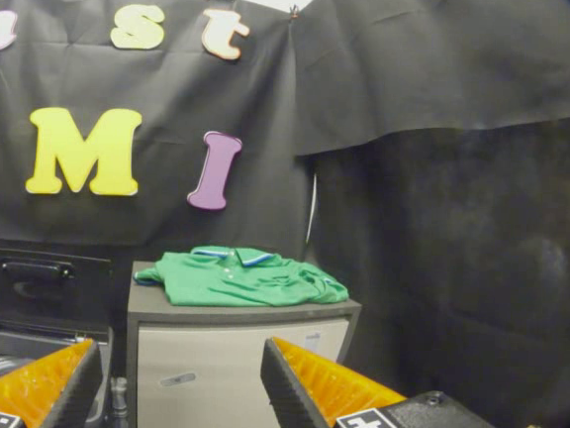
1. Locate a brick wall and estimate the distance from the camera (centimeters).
I don't see any brick wall in this image.
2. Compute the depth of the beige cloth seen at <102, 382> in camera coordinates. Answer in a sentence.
I can't tell, because I don't see any beige cloth.
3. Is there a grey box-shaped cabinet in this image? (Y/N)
Y
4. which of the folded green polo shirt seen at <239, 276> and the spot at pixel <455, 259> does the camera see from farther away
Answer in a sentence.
Depth comparison of the folded green polo shirt seen at <239, 276> and the spot at pixel <455, 259>: the farther is the spot at pixel <455, 259>.
